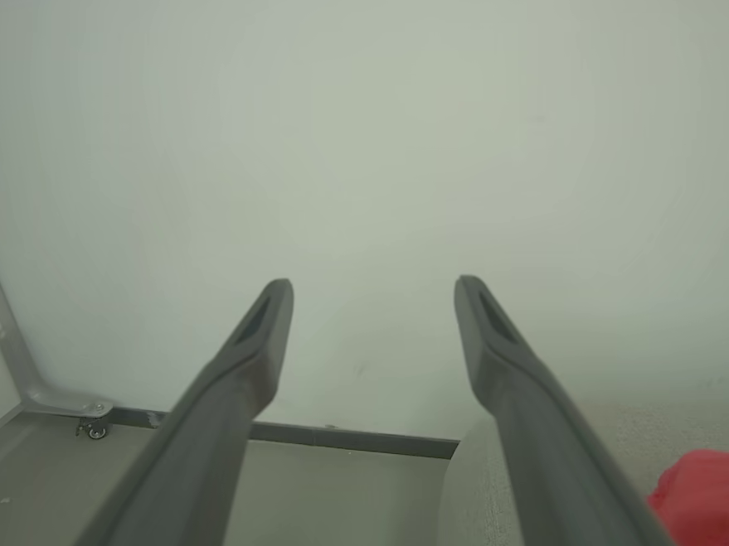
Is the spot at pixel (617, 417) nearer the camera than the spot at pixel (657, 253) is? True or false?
True.
